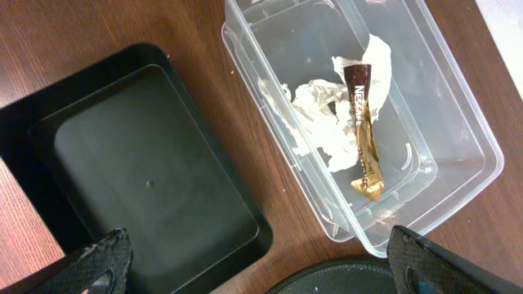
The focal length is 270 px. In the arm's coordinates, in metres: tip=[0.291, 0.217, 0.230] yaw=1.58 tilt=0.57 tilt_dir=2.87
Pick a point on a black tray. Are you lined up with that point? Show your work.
Black tray: at (115, 158)
Where the gripper would land: (226, 190)
Error right in the picture: about -0.130 m
Error up in the picture: about 0.037 m
Picture right, in the arm's axes = (cos(yaw), sin(yaw)) = (cos(1.58), sin(1.58)) = (-0.009, 1.000)
Picture up, in the arm's axes = (-sin(yaw), cos(yaw)) = (-1.000, -0.009)
Move = error right * picture right + error up * picture up = -0.130 * (-0.009, 1.000) + 0.037 * (-1.000, -0.009) = (-0.036, -0.130) m
Target = tip + move = (0.291, 0.217) + (-0.036, -0.130) = (0.255, 0.087) m
Distance to move = sqrt((-0.036)^2 + (-0.130)^2) = 0.135 m
Lined up (within 0.02 m)? 0.135 >= 0.02, so no
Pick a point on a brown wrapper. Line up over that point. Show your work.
Brown wrapper: at (369, 184)
Where the gripper would land: (226, 190)
Error right in the picture: about 0.180 m
Error up in the picture: about 0.009 m
Picture right, in the arm's axes = (cos(yaw), sin(yaw)) = (cos(1.58), sin(1.58)) = (-0.009, 1.000)
Picture up, in the arm's axes = (-sin(yaw), cos(yaw)) = (-1.000, -0.009)
Move = error right * picture right + error up * picture up = 0.180 * (-0.009, 1.000) + 0.009 * (-1.000, -0.009) = (-0.011, 0.180) m
Target = tip + move = (0.291, 0.217) + (-0.011, 0.180) = (0.280, 0.397) m
Distance to move = sqrt((-0.011)^2 + 0.180^2) = 0.180 m
Lined up to begin with (within 0.02 m)? 0.180 >= 0.02, so no
